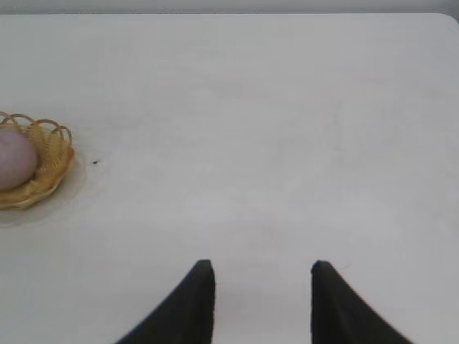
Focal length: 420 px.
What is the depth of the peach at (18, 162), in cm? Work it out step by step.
True size: about 4.9 cm
Edges: (18, 131), (18, 185)
Size in pixels = 185 - 131 = 54 px
Distance = focal length * true size / size in pixels = 420 * 4.9 / 54 = 38.1 cm
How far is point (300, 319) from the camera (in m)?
0.311
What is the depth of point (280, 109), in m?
0.455
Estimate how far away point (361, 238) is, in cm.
35.4
